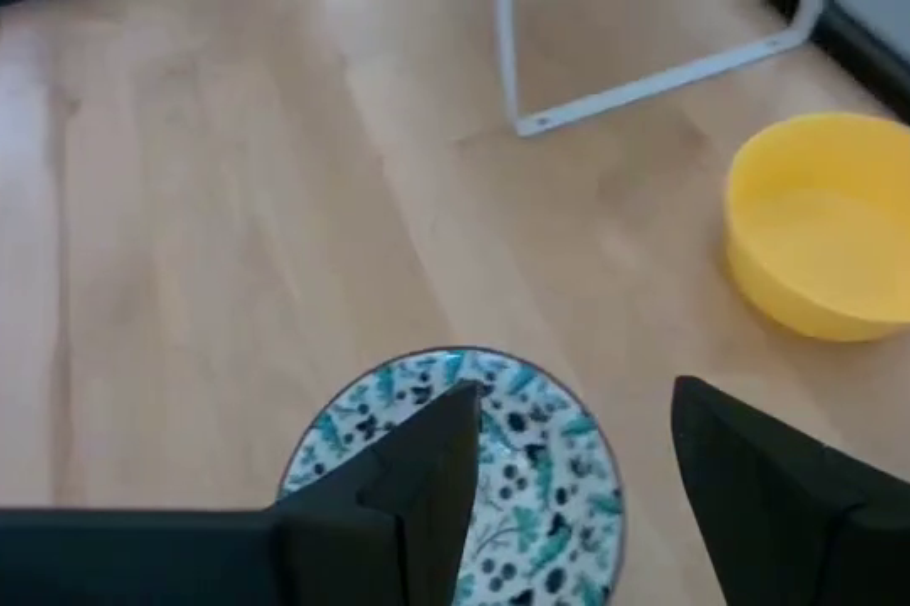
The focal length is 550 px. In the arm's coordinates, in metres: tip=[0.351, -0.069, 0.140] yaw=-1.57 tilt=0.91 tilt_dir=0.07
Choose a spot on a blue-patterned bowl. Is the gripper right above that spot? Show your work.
Blue-patterned bowl: pixel (541, 558)
Where the gripper would land: (574, 513)
Offset right in the picture ≈ -0.013 m
Offset up in the picture ≈ -0.013 m
Picture right, in the arm's axes = (cos(yaw), sin(yaw)) = (cos(-1.57), sin(-1.57)) = (0.001, -1.000)
Picture up, in the arm's axes = (-sin(yaw), cos(yaw)) = (1.000, 0.001)
Move = offset right × picture right + offset up × picture up = -0.013 × (0.001, -1.000) + (-0.013) × (1.000, 0.001) = (-0.013, 0.013) m
New position = tip + move = (0.351, -0.069) + (-0.013, 0.013) = (0.338, -0.056) m
Distance to move = √((-0.013)² + 0.013²) = 0.018 m
Lined up (within 0.02 m)? 0.018 < 0.02, so yes
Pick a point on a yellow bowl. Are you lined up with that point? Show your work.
Yellow bowl: pixel (872, 234)
Where the gripper would land: (574, 513)
Offset right in the picture ≈ 0.164 m
Offset up in the picture ≈ 0.143 m
Picture right, in the arm's axes = (cos(yaw), sin(yaw)) = (cos(-1.57), sin(-1.57)) = (0.001, -1.000)
Picture up, in the arm's axes = (-sin(yaw), cos(yaw)) = (1.000, 0.001)
Move = offset right × picture right + offset up × picture up = 0.164 × (0.001, -1.000) + 0.143 × (1.000, 0.001) = (0.143, -0.164) m
New position = tip + move = (0.351, -0.069) + (0.143, -0.164) = (0.494, -0.233) m
Distance to move = √(0.143² + (-0.164)²) = 0.218 m
Lined up (within 0.02 m)? 0.218 ≥ 0.02, so no
